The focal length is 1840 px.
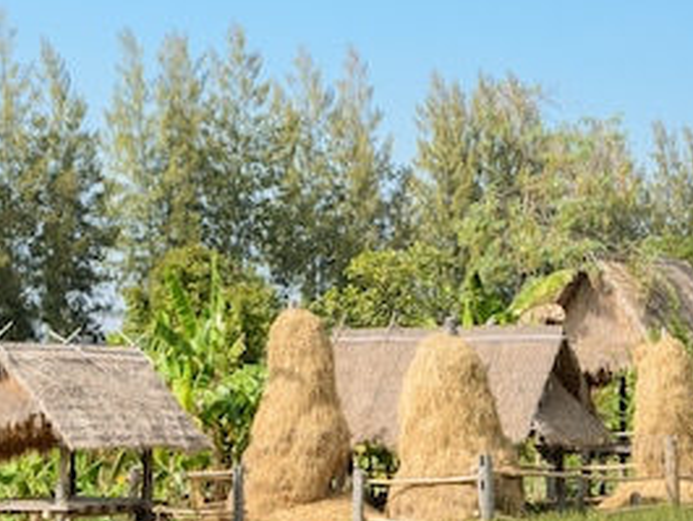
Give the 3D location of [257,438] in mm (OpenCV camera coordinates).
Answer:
(-892, 1789, 18554)

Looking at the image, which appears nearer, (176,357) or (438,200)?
(176,357)

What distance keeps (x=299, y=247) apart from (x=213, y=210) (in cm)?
213

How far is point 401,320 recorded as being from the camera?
92.3 feet

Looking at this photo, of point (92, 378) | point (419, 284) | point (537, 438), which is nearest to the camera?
point (92, 378)

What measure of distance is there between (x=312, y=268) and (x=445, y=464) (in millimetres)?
25628

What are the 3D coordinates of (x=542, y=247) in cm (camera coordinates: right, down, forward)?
(292, -20, 2732)

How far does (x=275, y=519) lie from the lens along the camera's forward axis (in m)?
17.9

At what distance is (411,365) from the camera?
17.9 m

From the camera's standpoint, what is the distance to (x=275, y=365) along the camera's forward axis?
1831 cm

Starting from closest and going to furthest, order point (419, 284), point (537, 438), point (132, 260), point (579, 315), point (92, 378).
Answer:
point (92, 378) → point (537, 438) → point (579, 315) → point (419, 284) → point (132, 260)

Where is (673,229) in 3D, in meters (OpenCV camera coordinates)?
(8.92, -0.88, 49.75)

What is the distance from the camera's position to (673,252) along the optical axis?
38.4 m

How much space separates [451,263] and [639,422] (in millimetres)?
12670

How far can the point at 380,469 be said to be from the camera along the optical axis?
20399 millimetres

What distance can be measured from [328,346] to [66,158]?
20990 millimetres

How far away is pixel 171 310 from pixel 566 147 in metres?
10.2

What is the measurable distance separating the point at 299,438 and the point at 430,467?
6.18 feet

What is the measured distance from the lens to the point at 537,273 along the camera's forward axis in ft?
94.1

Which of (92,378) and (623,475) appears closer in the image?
(92,378)

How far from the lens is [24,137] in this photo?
38.0 metres

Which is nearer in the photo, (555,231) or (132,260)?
(555,231)

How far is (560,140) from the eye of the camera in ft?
102
